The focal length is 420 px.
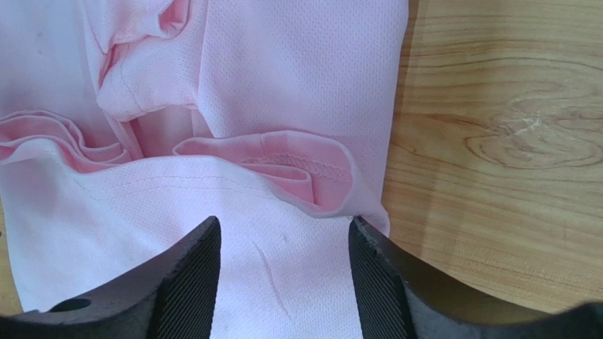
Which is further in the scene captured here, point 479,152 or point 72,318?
point 479,152

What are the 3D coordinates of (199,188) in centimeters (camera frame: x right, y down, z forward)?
(-4.5, 0.8, 18.4)

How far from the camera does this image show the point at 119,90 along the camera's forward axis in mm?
183

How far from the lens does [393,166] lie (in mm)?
179

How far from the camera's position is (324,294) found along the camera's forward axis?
0.176 metres

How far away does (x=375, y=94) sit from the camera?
0.527 ft

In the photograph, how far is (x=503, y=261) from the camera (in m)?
0.176

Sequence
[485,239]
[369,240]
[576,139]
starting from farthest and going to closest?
[485,239] > [576,139] > [369,240]

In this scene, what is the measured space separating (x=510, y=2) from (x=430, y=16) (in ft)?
0.087

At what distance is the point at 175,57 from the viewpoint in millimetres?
175

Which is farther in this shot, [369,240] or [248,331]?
[248,331]

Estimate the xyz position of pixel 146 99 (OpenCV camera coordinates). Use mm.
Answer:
(-69, -31, 186)

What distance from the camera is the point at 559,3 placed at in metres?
0.141

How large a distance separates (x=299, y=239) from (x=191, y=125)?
0.246ft

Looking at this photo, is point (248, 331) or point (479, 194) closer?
point (479, 194)

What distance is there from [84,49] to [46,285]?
0.154m

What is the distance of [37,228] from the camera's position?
9.77 inches

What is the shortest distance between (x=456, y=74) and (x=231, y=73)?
0.287ft

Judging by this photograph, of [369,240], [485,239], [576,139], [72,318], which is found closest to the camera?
[72,318]

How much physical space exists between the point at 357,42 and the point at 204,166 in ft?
0.261

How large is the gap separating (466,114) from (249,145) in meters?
0.087

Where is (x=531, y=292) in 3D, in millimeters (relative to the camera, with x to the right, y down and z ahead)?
(95, 51, 176)

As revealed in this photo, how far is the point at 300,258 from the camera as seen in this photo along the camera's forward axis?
0.580 feet
